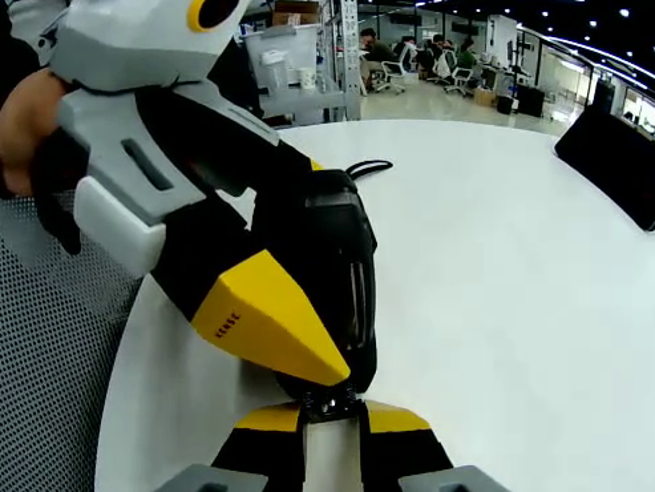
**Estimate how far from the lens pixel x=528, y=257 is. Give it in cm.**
18.3 cm.

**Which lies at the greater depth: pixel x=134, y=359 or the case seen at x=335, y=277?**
Pixel x=134, y=359.

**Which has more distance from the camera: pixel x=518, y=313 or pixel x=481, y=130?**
Pixel x=481, y=130.

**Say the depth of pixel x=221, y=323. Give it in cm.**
7.7 cm.

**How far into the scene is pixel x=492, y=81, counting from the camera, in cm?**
326.9 cm.

